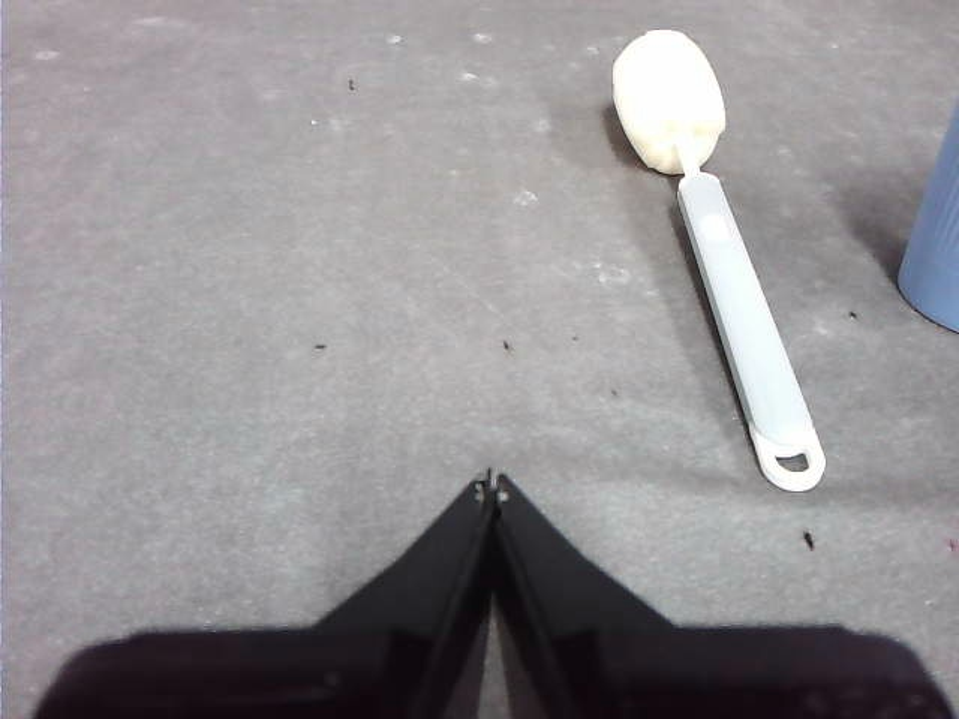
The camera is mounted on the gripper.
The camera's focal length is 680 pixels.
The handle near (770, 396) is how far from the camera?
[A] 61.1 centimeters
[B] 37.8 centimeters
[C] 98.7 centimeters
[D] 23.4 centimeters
D
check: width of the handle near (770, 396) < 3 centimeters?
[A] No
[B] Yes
B
